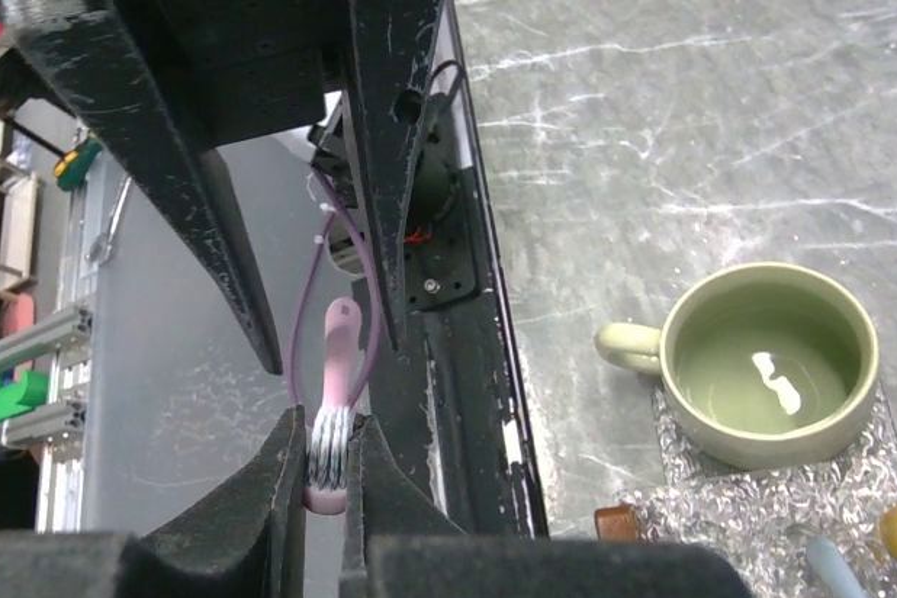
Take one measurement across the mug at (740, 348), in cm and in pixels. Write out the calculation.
Physical span ≈ 10.0 cm
Edge pixels: (706, 278), (796, 463)
Span in pixels = √((796 − 706)² + (463 − 278)²) = 206 px
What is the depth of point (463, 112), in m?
0.55
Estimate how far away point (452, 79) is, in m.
0.57
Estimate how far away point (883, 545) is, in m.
0.32
